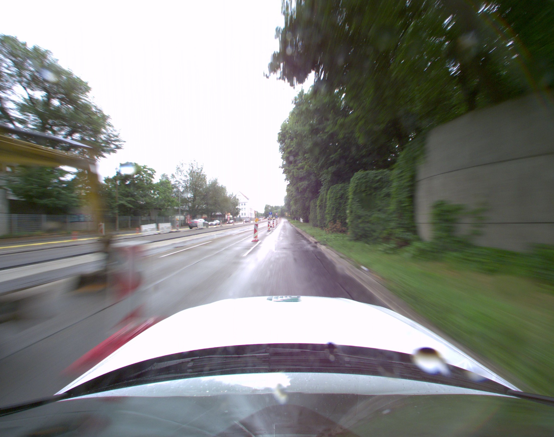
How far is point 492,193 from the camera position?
527 centimetres

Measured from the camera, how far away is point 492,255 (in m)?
4.89

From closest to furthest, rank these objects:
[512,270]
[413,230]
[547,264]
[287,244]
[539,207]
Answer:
[547,264] < [512,270] < [539,207] < [413,230] < [287,244]

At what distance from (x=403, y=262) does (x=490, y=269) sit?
172 cm

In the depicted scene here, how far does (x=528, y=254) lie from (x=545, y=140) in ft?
8.69

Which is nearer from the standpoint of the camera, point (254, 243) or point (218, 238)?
point (254, 243)

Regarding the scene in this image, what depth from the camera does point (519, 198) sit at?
4922mm

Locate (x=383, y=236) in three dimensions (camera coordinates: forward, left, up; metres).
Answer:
(8.95, -4.45, -0.83)

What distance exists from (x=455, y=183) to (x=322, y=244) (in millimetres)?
5987

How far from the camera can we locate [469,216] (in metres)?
5.67

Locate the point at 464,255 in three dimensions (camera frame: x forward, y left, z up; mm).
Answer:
(5390, -4773, -996)

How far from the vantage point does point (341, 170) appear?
18.8 meters

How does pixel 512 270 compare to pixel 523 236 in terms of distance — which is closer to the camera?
pixel 512 270

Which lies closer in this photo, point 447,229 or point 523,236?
point 523,236

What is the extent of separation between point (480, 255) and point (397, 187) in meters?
3.93

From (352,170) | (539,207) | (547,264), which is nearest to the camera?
(547,264)

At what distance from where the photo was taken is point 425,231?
7101 millimetres

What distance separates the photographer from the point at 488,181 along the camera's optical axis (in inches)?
210

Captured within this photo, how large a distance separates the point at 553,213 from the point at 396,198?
162 inches

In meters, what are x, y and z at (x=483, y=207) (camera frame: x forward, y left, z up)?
(5.39, -5.27, 0.26)

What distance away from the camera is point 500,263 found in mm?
4491

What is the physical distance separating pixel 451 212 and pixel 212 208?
62.4 metres

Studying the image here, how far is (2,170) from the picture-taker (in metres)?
2.71
